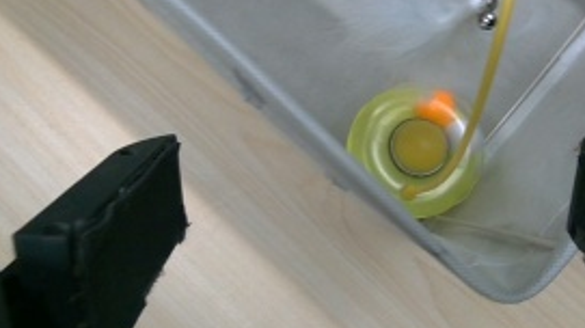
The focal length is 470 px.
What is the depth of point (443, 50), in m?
0.358
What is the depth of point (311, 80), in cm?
36.0
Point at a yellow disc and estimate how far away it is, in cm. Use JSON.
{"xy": [419, 145], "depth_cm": 30.3}
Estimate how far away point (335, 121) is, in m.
0.355
